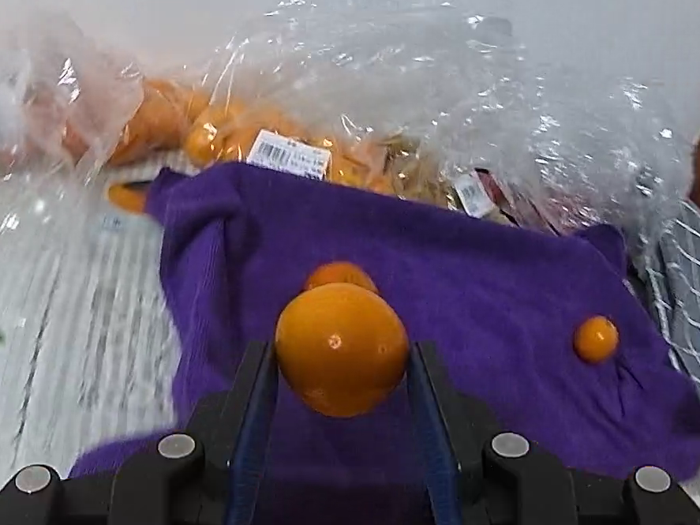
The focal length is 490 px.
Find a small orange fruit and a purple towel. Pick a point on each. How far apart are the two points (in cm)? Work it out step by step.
Small orange fruit: pixel (342, 343), depth: about 10.8 cm
Purple towel: pixel (499, 297), depth: about 34.6 cm
Offset in the image plane: about 12.0 cm
Depth offset = 34.6 - 10.8 = 23.8 cm
Total distance = sqrt(offset in the image plane^2 + depth offset^2) = sqrt(12.0^2 + 23.8^2) = 26.7 cm
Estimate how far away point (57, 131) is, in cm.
25.0
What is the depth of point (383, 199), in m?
0.337
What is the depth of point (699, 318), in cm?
38.7
